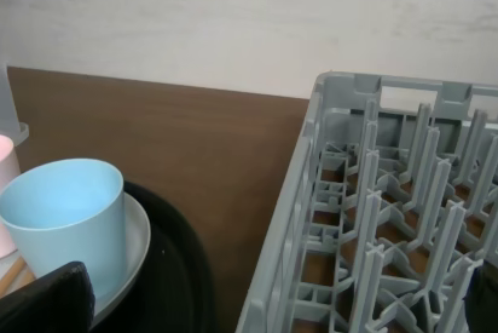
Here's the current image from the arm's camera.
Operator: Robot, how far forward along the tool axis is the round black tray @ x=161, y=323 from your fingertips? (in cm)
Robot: about 12.1cm
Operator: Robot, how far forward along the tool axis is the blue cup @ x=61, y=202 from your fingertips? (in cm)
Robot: about 17.0cm
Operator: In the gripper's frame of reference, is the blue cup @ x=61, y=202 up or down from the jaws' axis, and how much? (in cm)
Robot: 9.0cm down
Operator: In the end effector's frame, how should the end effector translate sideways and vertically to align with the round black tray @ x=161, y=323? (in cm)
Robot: 8.1cm left, then 15.7cm down
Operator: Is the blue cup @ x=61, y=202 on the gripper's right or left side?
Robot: left
